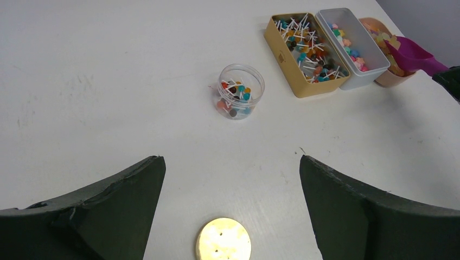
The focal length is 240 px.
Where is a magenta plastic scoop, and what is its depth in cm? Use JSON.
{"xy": [414, 59], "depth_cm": 49.4}
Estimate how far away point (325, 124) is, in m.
0.484
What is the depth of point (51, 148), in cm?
35.7
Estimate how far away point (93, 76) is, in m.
0.423
